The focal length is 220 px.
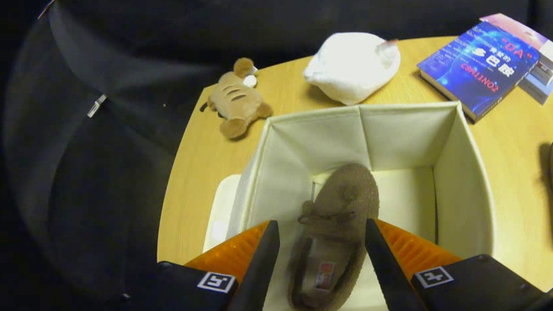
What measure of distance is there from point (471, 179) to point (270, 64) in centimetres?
64.9

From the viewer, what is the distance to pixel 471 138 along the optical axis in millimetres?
121

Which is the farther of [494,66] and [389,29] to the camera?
[389,29]

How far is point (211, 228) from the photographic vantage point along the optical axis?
39.6 centimetres

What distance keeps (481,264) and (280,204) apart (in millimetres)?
187

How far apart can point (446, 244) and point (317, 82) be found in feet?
1.114

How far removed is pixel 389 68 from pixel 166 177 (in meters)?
0.899

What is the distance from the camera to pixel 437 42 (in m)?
0.376

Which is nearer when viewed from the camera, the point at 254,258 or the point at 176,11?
the point at 254,258

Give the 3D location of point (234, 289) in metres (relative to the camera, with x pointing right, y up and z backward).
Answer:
(-0.021, -0.065, -0.074)

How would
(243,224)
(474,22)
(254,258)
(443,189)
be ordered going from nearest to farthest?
(254,258) → (243,224) → (443,189) → (474,22)

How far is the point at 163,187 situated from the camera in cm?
82.1

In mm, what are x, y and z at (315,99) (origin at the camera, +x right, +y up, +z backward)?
(79, 134, -436)

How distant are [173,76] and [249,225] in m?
0.729

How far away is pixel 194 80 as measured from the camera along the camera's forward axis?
704mm

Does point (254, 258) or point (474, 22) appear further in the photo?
point (474, 22)

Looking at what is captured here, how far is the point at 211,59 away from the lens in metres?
0.622

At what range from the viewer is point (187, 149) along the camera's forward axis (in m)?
0.555

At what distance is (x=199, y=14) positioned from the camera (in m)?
0.455

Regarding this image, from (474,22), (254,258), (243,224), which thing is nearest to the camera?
(254,258)

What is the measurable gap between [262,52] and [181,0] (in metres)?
0.325

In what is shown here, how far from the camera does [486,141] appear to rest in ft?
0.769

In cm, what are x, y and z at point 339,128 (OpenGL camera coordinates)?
(6.2, 3.1, -20.9)
